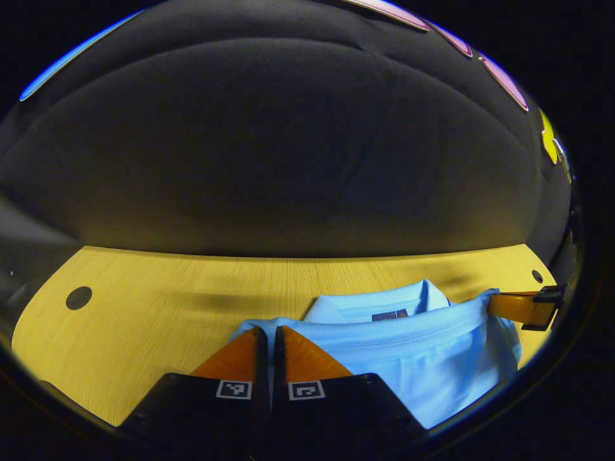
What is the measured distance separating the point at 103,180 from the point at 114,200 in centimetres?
3.4

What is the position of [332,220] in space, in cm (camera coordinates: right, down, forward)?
(2.6, -1.1, 20.4)

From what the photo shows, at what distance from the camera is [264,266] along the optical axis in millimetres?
249

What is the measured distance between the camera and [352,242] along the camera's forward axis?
0.779 feet

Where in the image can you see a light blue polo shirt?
(428,358)

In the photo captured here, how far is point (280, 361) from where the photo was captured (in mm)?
87

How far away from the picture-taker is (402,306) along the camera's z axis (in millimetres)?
196

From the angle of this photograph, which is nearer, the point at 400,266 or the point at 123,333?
the point at 123,333

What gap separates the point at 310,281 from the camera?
0.763 feet

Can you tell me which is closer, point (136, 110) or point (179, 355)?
point (136, 110)

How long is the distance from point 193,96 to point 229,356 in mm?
186

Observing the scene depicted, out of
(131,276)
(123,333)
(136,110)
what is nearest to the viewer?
(136,110)

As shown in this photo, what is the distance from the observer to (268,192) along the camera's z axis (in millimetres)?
169

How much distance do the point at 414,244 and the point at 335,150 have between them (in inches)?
7.27

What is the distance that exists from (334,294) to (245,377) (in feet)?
0.522

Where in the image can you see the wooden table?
(152,314)

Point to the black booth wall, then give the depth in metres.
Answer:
(274,161), 0.146 metres

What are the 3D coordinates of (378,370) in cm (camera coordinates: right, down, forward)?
(6.7, 13.1, 12.7)

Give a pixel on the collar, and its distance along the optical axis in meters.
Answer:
[377,304], 0.199 meters

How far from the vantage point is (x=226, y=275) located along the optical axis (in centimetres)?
22.9

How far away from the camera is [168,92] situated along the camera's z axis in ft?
0.277
